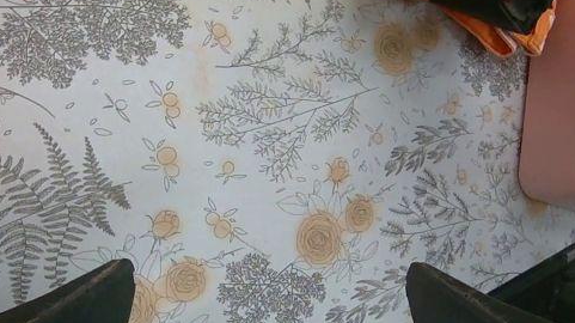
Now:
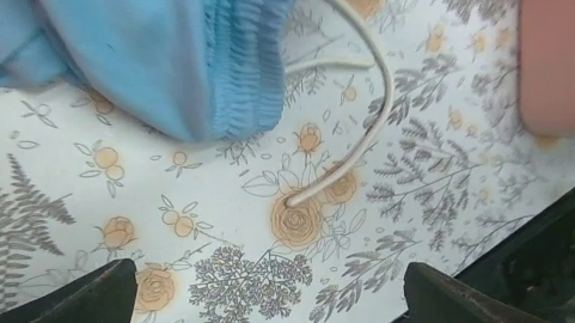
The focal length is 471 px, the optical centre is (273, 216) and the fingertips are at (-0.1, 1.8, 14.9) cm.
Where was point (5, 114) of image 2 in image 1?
[89, 102]
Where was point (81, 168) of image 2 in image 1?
[144, 161]
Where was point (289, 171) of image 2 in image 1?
[318, 196]
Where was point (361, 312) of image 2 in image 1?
out of view
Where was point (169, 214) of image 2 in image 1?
[211, 215]
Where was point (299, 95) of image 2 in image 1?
[335, 131]
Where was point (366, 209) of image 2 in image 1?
[378, 242]
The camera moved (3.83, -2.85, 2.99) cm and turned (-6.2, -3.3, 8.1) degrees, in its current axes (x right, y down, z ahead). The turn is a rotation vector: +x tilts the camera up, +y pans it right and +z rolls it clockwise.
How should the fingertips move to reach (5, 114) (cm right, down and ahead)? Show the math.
In image 1: (89, 102)
Lens distortion: small
With the camera's turn undone = (89, 102) rotated by (6.2, 3.3, -8.1) degrees = (97, 75)
Shift in x = 97 − 5 = 92 px
Pixels from centre = 97 − 273 = -176 px
Depth = (focal length × move right − pixels from centre × move ahead) / shift = (471 × 3.83 − (-176) × 2.99) / 92 = (1803.93 − (-526.24)) / 92 = 2330.17 / 92 = 25.3 cm
Right of the camera ≈ -14.6 cm
Down from the camera ≈ -5.5 cm
From the fingertips = (right, down, depth) − fingertips = (-14.6, -5.5, 25.3) − (-0.1, 1.8, 14.9) = (-14.5, -7.3, 10.4) cm
If I closed now, would that point be between the fingertips? no
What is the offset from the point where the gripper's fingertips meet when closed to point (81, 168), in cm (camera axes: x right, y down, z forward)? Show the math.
In image 1: (144, 161)
Lens distortion: small
With the camera's turn undone = (144, 161) rotated by (6.2, 3.3, -8.1) degrees = (161, 127)
Shift in x = 161 − 81 = 80 px
Pixels from centre = 161 − 273 = -112 px
Depth = (focal length × move right − pixels from centre × move ahead) / shift = (471 × 3.83 − (-112) × 2.99) / 80 = (1803.93 − (-334.88)) / 80 = 2138.81 / 80 = 26.7 cm
Right of the camera = (x − centre x) × depth / focal length = (81 − 273) × 26.7 / 471 = -10.9 cm
Down from the camera = (y − centre y) × depth / focal length = (168 − 216) × 26.7 / 471 = -2.7 cm
From the fingertips = (right, down, depth) − fingertips = (-10.9, -2.7, 26.7) − (-0.1, 1.8, 14.9) = (-10.8, -4.5, 11.8) cm
If I closed now, would that point be between the fingertips? no
